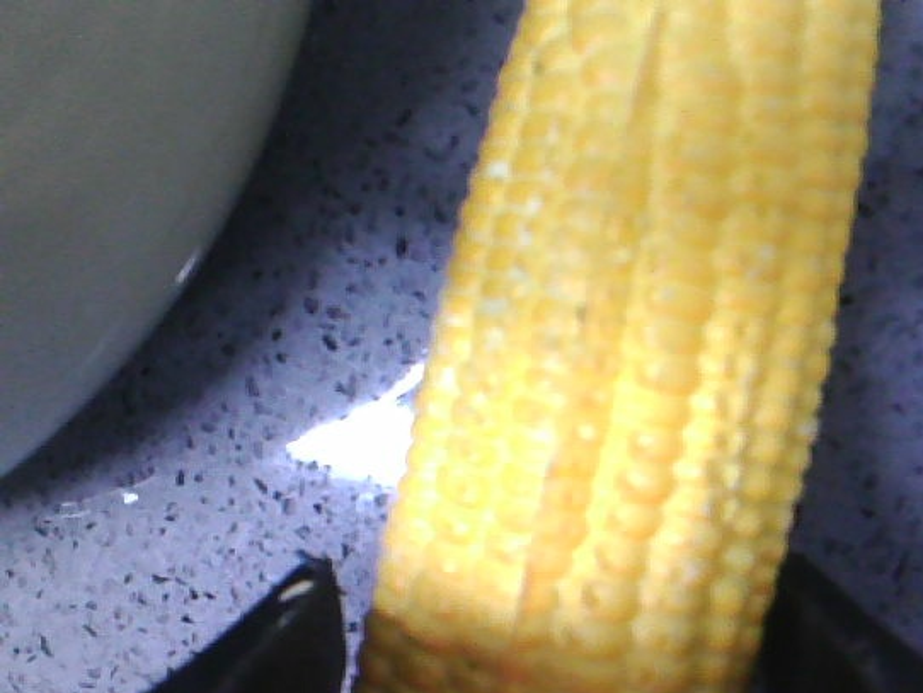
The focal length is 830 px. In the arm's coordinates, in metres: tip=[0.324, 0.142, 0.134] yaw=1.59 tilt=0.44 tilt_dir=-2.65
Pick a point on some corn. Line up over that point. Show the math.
Corn: pixel (630, 361)
Spot straight below the gripper: (556, 617)
Offset right in the image ~ 0.016 m
Offset up in the image ~ 0.034 m
Image right, in the arm's axes = (cos(yaw), sin(yaw)) = (cos(1.59), sin(1.59)) = (-0.019, 1.000)
Image up, in the arm's axes = (-sin(yaw), cos(yaw)) = (-1.000, -0.019)
Move = offset right * image right + offset up * image up = 0.016 * (-0.019, 1.000) + 0.034 * (-1.000, -0.019) = (-0.034, 0.015) m
New position = tip + move = (0.324, 0.142) + (-0.034, 0.015) = (0.290, 0.157) m
Length of the move = sqrt((-0.034)**2 + 0.015**2) = 0.037 m
Lined up before moving (within 0.02 m)? 0.037 >= 0.02, so no
